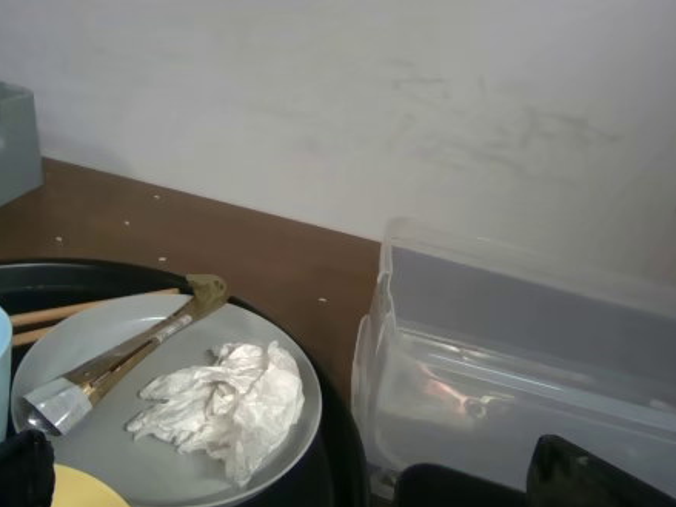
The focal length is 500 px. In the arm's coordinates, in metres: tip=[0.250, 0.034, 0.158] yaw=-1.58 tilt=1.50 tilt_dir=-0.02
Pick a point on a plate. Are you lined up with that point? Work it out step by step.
Plate: at (174, 486)
Spot straight below the gripper: below the picture
Error right in the picture ≈ -0.032 m
Error up in the picture ≈ 0.117 m
Picture right, in the arm's axes = (cos(yaw), sin(yaw)) = (cos(-1.58), sin(-1.58)) = (-0.009, -1.000)
Picture up, in the arm's axes = (-sin(yaw), cos(yaw)) = (1.000, -0.009)
Move = error right × picture right + error up × picture up = -0.032 × (-0.009, -1.000) + 0.117 × (1.000, -0.009) = (0.117, 0.031) m
New position = tip + move = (0.250, 0.034) + (0.117, 0.031) = (0.367, 0.065) m
Length of the move = √(0.117² + 0.031²) = 0.121 m
Lined up (within 0.02 m)? 0.121 ≥ 0.02, so no
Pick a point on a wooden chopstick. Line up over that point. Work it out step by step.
Wooden chopstick: at (51, 315)
Spot straight below the gripper: below the picture
Error right in the picture ≈ -0.147 m
Error up in the picture ≈ 0.237 m
Picture right, in the arm's axes = (cos(yaw), sin(yaw)) = (cos(-1.58), sin(-1.58)) = (-0.009, -1.000)
Picture up, in the arm's axes = (-sin(yaw), cos(yaw)) = (1.000, -0.009)
Move = error right × picture right + error up × picture up = -0.147 × (-0.009, -1.000) + 0.237 × (1.000, -0.009) = (0.238, 0.145) m
New position = tip + move = (0.250, 0.034) + (0.238, 0.145) = (0.488, 0.179) m
Length of the move = √(0.238² + 0.145²) = 0.279 m
Lined up to begin with (within 0.02 m)? 0.279 ≥ 0.02, so no
